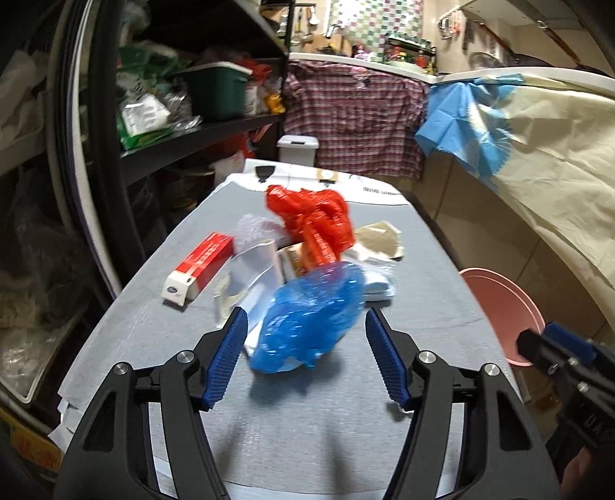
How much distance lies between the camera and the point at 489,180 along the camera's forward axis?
0.540m

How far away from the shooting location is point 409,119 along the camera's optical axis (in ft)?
3.410

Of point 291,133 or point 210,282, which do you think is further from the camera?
point 291,133

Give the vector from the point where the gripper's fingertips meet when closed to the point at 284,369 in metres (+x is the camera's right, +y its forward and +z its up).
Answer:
(-0.018, 0.034, -0.055)

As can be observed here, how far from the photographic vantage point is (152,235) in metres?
0.466

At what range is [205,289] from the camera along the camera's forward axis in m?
0.257

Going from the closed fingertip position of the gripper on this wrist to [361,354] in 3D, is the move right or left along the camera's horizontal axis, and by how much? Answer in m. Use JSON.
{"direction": "right", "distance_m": 0.051}

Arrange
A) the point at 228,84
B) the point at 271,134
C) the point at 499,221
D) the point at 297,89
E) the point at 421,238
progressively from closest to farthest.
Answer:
the point at 421,238 < the point at 228,84 < the point at 499,221 < the point at 297,89 < the point at 271,134

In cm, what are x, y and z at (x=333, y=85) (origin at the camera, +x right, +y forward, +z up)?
(13.5, 102.2, 86.5)

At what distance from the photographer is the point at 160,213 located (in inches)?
19.12

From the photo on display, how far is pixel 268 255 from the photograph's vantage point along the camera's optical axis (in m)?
0.224

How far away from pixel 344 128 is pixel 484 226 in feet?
2.839

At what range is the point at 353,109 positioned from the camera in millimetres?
1086

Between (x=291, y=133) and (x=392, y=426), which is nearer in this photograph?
(x=392, y=426)

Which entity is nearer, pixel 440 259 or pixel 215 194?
pixel 440 259

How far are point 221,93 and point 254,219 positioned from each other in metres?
0.431

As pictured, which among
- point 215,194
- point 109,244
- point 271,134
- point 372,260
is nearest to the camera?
point 109,244

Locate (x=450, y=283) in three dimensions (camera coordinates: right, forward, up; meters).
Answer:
(0.206, 0.296, -0.048)

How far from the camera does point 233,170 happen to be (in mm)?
696

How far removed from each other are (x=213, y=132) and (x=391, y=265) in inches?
17.16

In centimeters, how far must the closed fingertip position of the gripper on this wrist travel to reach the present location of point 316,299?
3.4

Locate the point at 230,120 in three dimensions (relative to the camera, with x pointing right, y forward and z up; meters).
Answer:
(-0.221, 0.577, 0.372)

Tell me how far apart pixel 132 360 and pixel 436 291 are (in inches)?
14.38

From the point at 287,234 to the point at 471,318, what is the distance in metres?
0.257

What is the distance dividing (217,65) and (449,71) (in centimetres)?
147.8

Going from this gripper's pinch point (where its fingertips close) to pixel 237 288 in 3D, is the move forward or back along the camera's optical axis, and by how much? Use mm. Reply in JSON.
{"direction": "forward", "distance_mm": 66}

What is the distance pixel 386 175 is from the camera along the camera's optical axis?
50.12 inches
